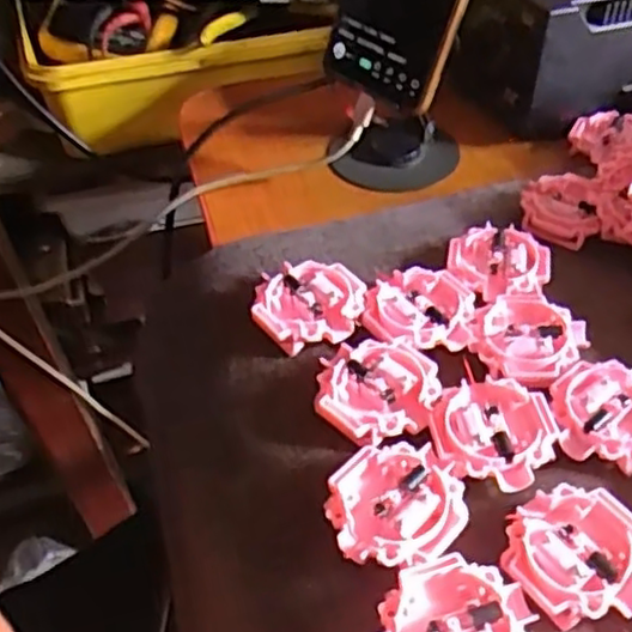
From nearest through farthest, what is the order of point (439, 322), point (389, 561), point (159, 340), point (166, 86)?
1. point (389, 561)
2. point (439, 322)
3. point (159, 340)
4. point (166, 86)

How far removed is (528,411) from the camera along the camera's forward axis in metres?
0.338

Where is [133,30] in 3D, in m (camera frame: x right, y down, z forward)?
(-0.132, -0.210, 0.614)

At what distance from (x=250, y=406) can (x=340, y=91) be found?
0.829 feet

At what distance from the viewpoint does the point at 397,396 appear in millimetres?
346

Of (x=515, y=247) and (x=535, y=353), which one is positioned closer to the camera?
(x=535, y=353)

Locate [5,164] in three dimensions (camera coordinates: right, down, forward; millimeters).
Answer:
(-227, -112, 632)

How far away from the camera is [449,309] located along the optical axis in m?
0.381

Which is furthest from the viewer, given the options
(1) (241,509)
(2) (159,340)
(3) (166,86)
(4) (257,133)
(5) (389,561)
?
(3) (166,86)

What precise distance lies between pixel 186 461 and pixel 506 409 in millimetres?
145

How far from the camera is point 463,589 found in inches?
11.11

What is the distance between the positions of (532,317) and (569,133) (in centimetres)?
18.2

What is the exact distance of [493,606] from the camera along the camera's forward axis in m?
0.276

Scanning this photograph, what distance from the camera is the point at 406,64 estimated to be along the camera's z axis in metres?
0.436

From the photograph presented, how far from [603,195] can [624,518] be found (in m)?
0.198

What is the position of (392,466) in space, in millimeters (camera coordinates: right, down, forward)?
(31, 61, 321)

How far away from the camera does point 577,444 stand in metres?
0.322

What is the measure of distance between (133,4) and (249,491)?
1.321 feet

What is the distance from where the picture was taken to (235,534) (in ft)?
1.102

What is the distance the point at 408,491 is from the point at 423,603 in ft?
0.146

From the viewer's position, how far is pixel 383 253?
431 mm

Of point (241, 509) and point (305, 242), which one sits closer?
point (241, 509)
